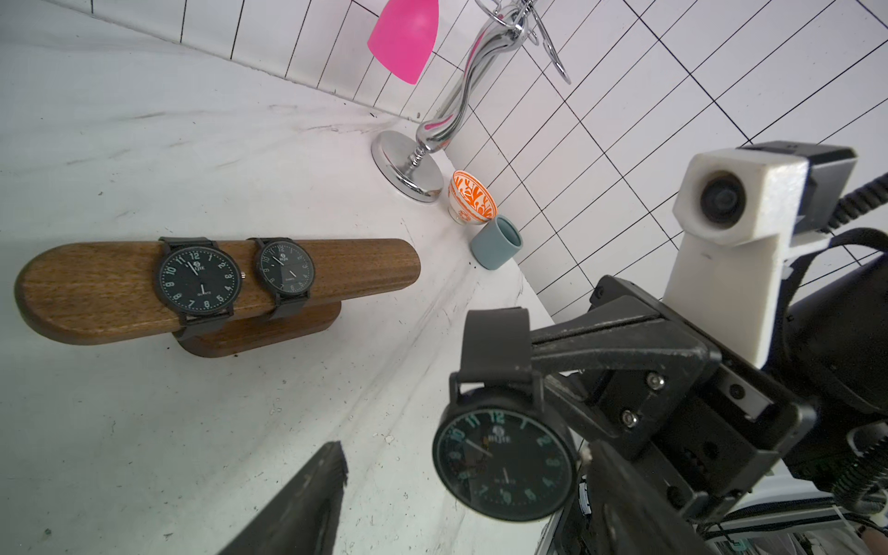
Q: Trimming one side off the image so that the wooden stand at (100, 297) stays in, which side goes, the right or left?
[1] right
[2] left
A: 1
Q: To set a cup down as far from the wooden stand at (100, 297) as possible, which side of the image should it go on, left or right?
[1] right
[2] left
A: 1
